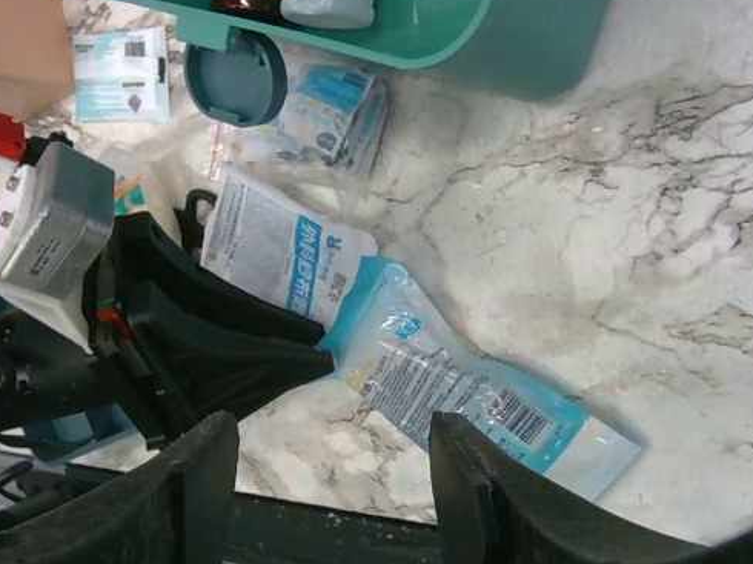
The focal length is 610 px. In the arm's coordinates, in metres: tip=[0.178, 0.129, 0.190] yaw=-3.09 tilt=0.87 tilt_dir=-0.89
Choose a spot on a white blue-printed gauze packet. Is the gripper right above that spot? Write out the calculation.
White blue-printed gauze packet: at (400, 357)
Going straight down, the gripper lands at: (552, 319)
Error right in the image ≈ -0.068 m
Error up in the image ≈ -0.022 m
Image right, in the arm's axes = (cos(yaw), sin(yaw)) = (cos(-3.09), sin(-3.09)) = (-0.999, -0.052)
Image up, in the arm's axes = (-sin(yaw), cos(yaw)) = (0.052, -0.999)
Move = error right * image right + error up * image up = -0.068 * (-0.999, -0.052) + (-0.022) * (0.052, -0.999) = (0.067, 0.026) m
Goal = tip + move = (0.178, 0.129) + (0.067, 0.026) = (0.245, 0.155) m
Distance to move = sqrt(0.067^2 + 0.026^2) = 0.072 m
Lined up (within 0.02 m)? 0.072 >= 0.02, so no
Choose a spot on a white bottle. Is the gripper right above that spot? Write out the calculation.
White bottle: at (315, 0)
Going straight down, the gripper lands at: (552, 319)
Error right in the image ≈ -0.103 m
Error up in the image ≈ 0.147 m
Image right, in the arm's axes = (cos(yaw), sin(yaw)) = (cos(-3.09), sin(-3.09)) = (-0.999, -0.052)
Image up, in the arm's axes = (-sin(yaw), cos(yaw)) = (0.052, -0.999)
Move = error right * image right + error up * image up = -0.103 * (-0.999, -0.052) + 0.147 * (0.052, -0.999) = (0.111, -0.141) m
Goal = tip + move = (0.178, 0.129) + (0.111, -0.141) = (0.289, -0.012) m
Distance to move = sqrt(0.111^2 + (-0.141)^2) = 0.179 m
Lined up (within 0.02 m)? 0.179 >= 0.02, so no
